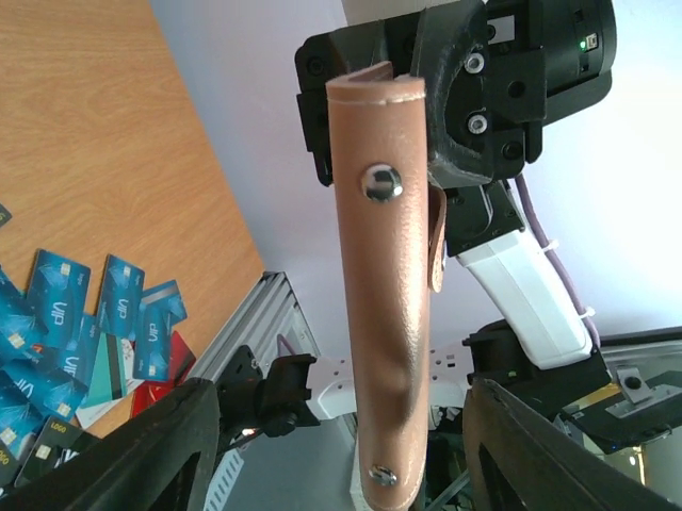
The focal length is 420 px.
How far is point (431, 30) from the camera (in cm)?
13.1
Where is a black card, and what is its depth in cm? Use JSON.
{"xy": [60, 442], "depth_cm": 35.6}
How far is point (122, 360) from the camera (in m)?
0.435
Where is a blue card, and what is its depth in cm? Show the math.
Position in the image: (124, 279)
Opposite edges: (113, 334), (126, 262)
Size in pixels = sqrt((126 - 113)**2 + (334 - 262)**2) = 73 px
Actual size ~ 8.3 cm
Depth = focal length * actual size / size in pixels = 420 * 8.3 / 73 = 47.8 cm
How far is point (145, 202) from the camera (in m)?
0.520
